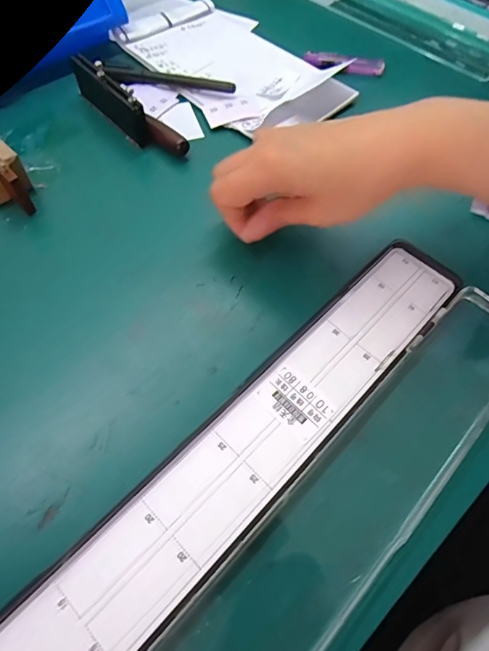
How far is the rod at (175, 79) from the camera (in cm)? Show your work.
Endpoints: (104, 72), (235, 90)
Real size ≈ 11.8 cm
Size in the image = sqrt((235 - 104)^2 + (90 - 72)^2) = 132 px
Focal length ≈ 420 px
Distance = focal length * real size / size in the image = 420 * 11.8 / 132 = 37.5 cm
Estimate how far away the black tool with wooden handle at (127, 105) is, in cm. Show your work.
Endpoints: (71, 57), (182, 157)
Real size ≈ 12.1 cm
Size in the image = sqrt((182 - 71)^2 + (157 - 57)^2) = 149 px
Distance = focal length * real size / size in the image = 420 * 12.1 / 149 = 34.1 cm
